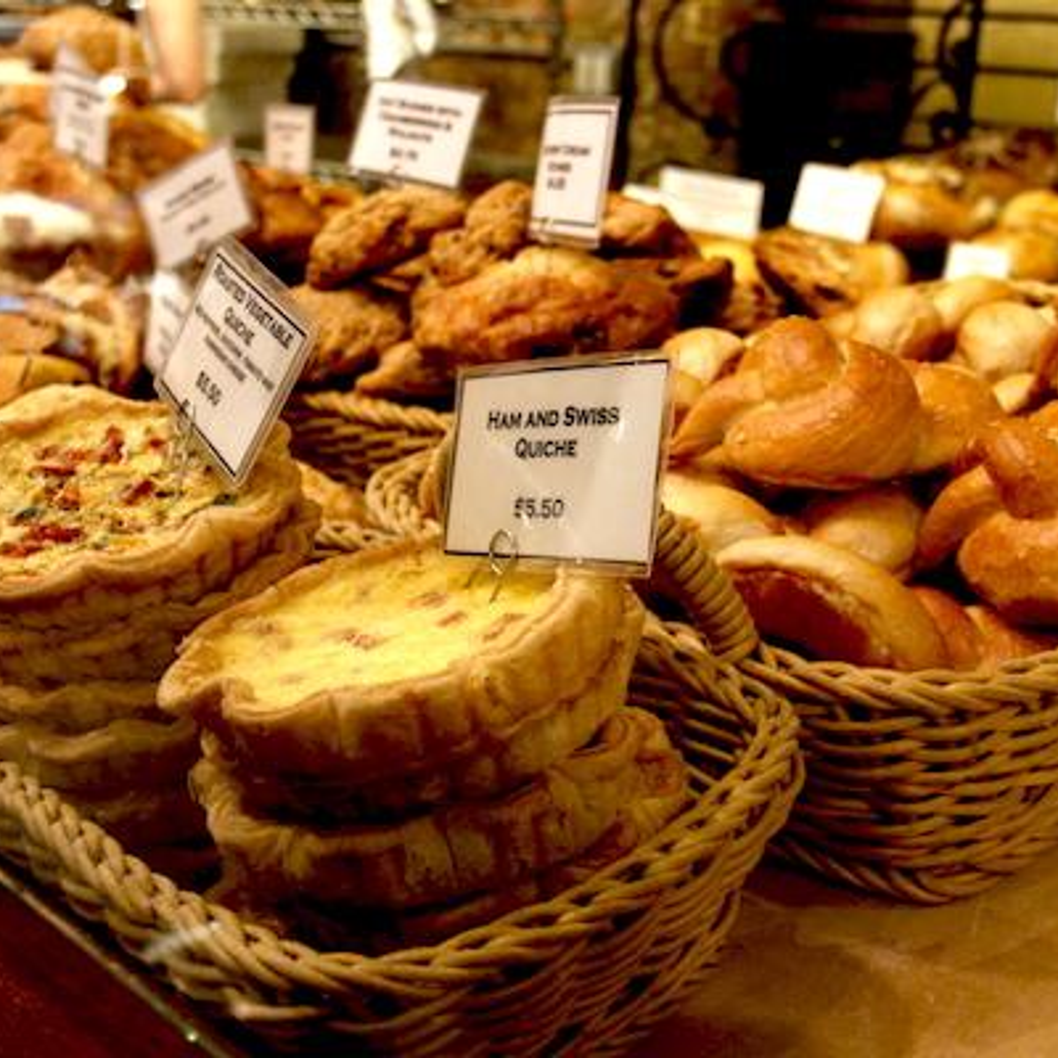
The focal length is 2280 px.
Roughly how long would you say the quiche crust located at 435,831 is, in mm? 129 millimetres, roughly.
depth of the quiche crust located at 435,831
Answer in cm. I'd estimate 64.1 centimetres.
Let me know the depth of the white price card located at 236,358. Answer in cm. That's 76.9 centimetres.
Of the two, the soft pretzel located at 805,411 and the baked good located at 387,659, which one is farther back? the soft pretzel
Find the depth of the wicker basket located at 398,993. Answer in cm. Approximately 60.4 centimetres.
